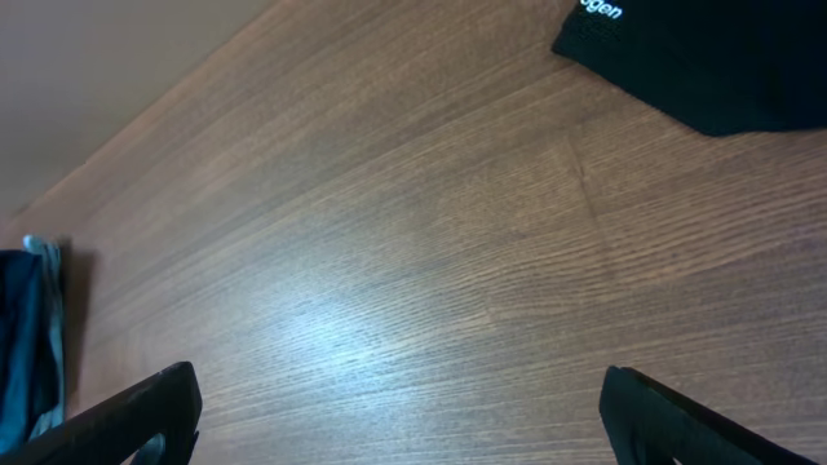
Question: Distance of the black garment @ (711,58) from the gripper fingertips (centimeters)?
Answer: 23.6

